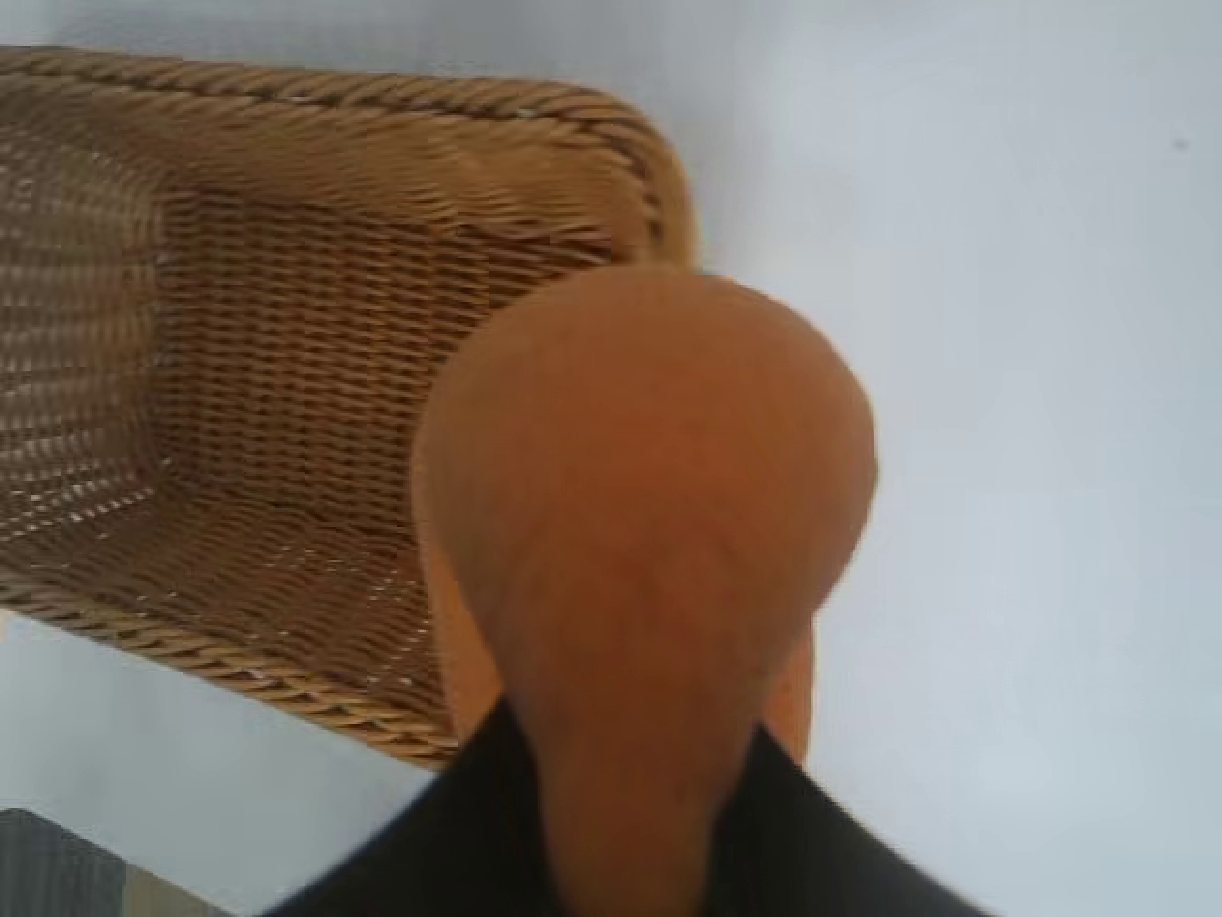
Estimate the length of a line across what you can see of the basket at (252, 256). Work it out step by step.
Actual size ≈ 18.7 cm
Edges: (306, 717), (351, 73)
Size in the image = √((351 - 306)² + (717 - 73)²) = 646 px
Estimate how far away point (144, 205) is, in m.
0.392
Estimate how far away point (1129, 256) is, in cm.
29.0
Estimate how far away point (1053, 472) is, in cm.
29.9
